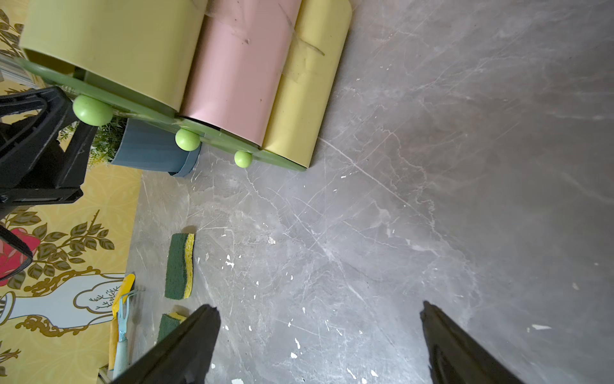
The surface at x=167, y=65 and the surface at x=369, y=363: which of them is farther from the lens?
the surface at x=369, y=363

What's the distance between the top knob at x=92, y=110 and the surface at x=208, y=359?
17.4 cm

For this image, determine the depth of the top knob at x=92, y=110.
15.1 cm

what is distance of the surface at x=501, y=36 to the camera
18.4 cm

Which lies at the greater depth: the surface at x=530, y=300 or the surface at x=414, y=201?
the surface at x=414, y=201

